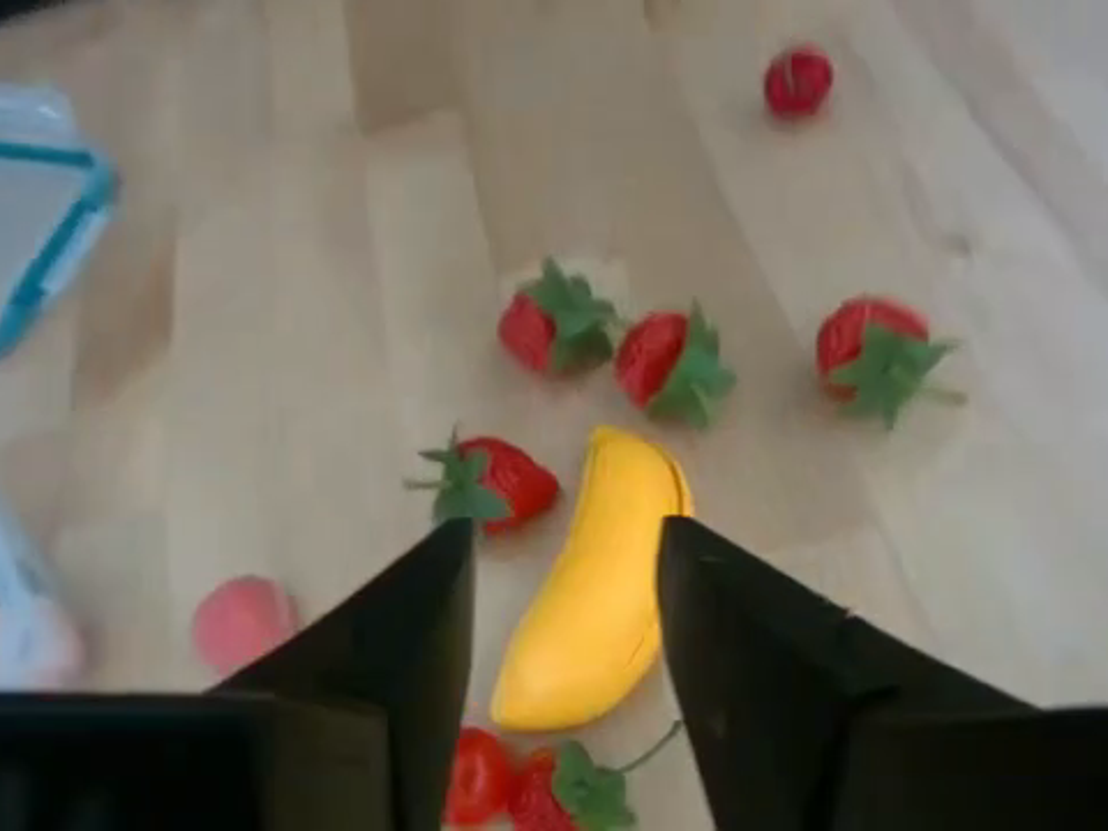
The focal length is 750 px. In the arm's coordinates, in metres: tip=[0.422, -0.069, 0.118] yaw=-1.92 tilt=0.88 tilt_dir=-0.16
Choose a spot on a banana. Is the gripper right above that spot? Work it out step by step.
Banana: at (585, 642)
Going straight down, the gripper lands at: (630, 681)
Offset right in the image: about -0.011 m
Offset up in the image: about 0.009 m
Image right, in the arm's axes = (cos(yaw), sin(yaw)) = (cos(-1.92), sin(-1.92)) = (-0.342, -0.940)
Image up, in the arm's axes = (-sin(yaw), cos(yaw)) = (0.940, -0.342)
Move = offset right * image right + offset up * image up = -0.011 * (-0.342, -0.940) + 0.009 * (0.940, -0.342) = (0.012, 0.007) m
Target = tip + move = (0.422, -0.069) + (0.012, 0.007) = (0.434, -0.062) m
Length of the move = sqrt(0.012^2 + 0.007^2) = 0.014 m
Lined up (within 0.02 m)? 0.014 < 0.02, so yes
